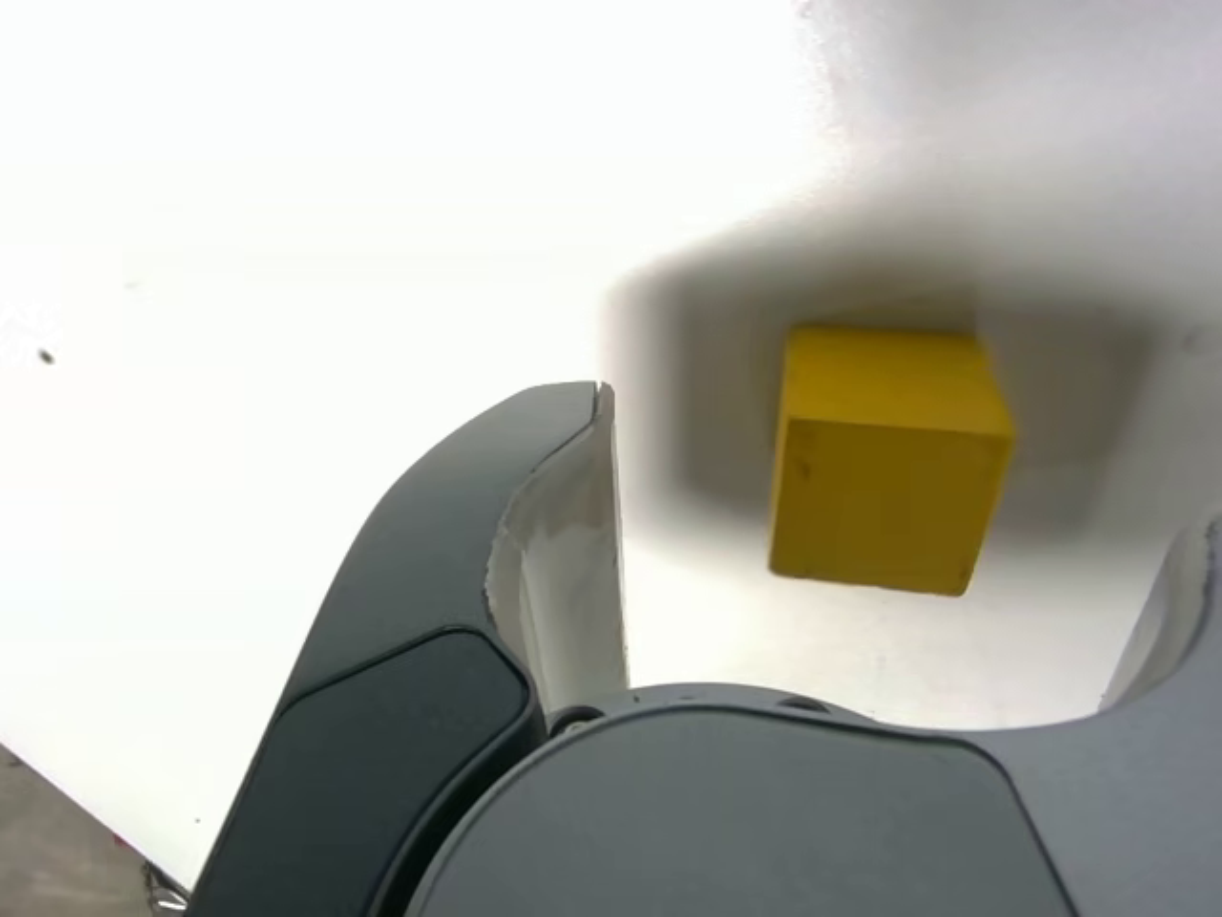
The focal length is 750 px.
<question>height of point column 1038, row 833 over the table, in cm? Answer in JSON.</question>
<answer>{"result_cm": 12.7}</answer>
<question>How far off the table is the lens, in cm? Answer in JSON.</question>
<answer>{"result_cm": 15.8}</answer>
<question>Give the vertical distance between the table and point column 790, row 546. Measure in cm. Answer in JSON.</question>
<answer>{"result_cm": 4.2}</answer>
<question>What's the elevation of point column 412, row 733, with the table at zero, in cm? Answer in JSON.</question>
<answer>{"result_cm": 12.4}</answer>
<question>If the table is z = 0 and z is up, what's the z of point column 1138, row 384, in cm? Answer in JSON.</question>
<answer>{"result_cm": 0.0}</answer>
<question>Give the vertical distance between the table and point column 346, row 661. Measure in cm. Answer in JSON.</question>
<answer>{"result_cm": 11.8}</answer>
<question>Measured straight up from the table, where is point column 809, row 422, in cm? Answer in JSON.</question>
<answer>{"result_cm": 4.1}</answer>
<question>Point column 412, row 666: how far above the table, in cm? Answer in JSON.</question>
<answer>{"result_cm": 11.8}</answer>
